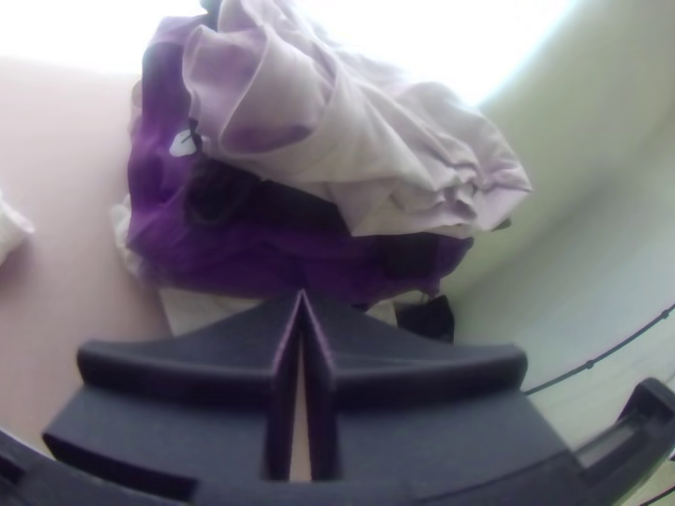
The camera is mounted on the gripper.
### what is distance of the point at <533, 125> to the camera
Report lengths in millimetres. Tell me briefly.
From the viewpoint of this photo, the point at <533, 125> is 745 millimetres away.

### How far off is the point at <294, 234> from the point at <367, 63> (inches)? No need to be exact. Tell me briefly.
Measured in 3D, the distance from the point at <367, 63> to the point at <294, 234> is 7 inches.

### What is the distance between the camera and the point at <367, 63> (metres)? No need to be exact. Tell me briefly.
The depth of the point at <367, 63> is 0.25 metres.

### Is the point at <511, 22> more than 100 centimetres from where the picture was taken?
No

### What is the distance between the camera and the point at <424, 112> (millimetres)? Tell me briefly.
The estimated depth of the point at <424, 112> from the camera is 255 millimetres.

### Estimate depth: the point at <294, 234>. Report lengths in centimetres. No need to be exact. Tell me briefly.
Relative to the camera, the point at <294, 234> sits at a depth of 20 centimetres.

